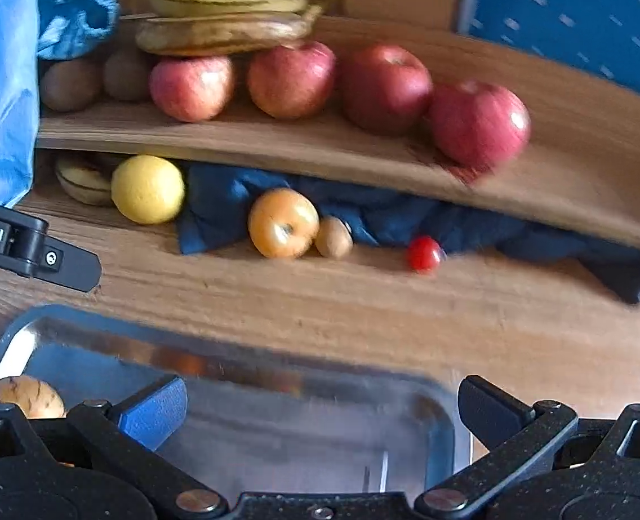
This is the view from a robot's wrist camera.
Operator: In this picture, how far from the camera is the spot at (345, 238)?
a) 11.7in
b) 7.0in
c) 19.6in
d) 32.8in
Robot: a
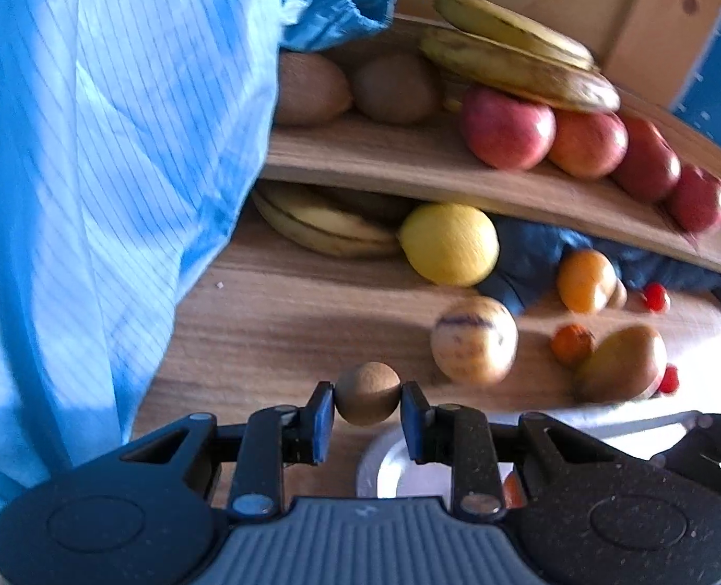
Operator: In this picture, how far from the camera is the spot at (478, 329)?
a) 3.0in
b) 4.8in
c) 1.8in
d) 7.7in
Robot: d
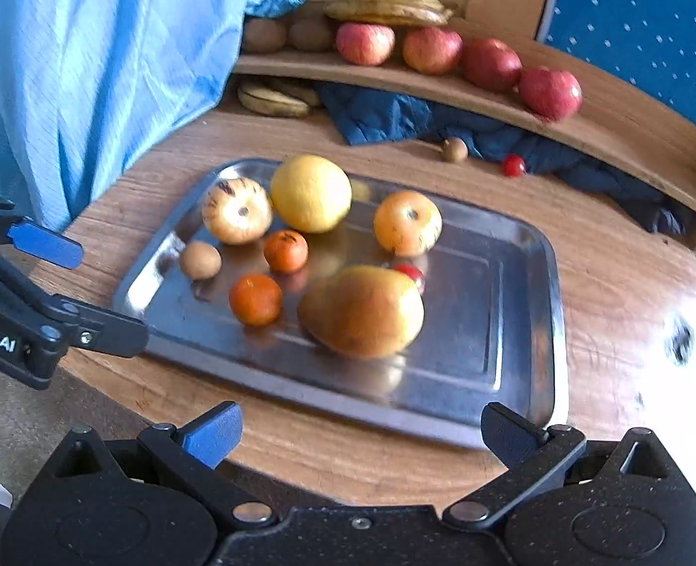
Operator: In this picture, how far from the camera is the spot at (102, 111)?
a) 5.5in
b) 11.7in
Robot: b
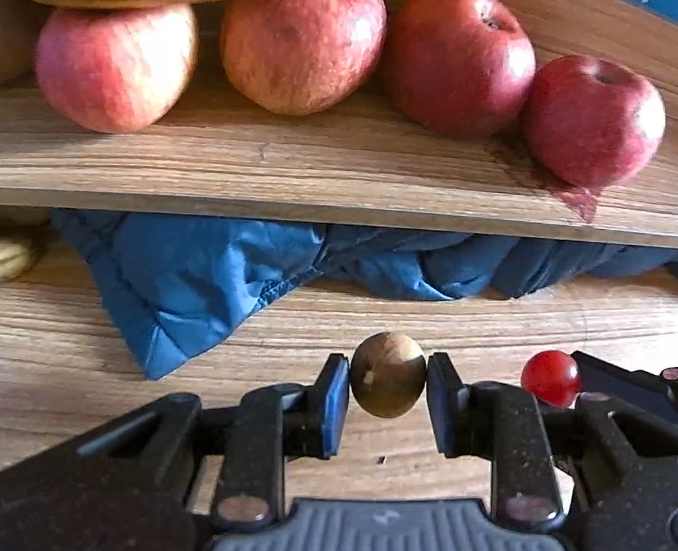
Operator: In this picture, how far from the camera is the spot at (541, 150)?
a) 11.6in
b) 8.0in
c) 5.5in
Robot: b
